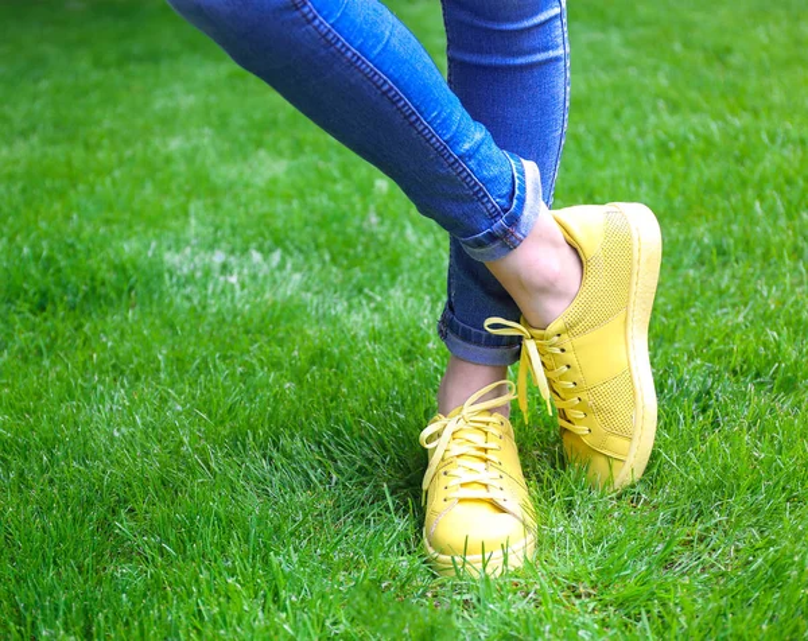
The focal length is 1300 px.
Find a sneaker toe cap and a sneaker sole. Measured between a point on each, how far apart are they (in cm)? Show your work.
Sneaker toe cap: pixel (476, 531), depth ≈ 115.3 cm
Sneaker sole: pixel (638, 334), depth ≈ 124.6 cm
Difference in the image plane ≈ 23.7 cm
Depth difference = 124.6 - 115.3 = 9.3 cm
Total distance = √(difference in the image plane² + depth difference²) = √(23.7² + 9.3²) = 25.5 cm
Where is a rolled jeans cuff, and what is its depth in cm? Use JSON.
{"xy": [512, 217], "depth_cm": 111.5}
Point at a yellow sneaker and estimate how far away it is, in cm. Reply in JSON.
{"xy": [599, 344], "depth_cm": 122.8}
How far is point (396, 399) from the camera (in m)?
1.417
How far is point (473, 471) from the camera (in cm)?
121.5
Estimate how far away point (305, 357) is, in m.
1.555
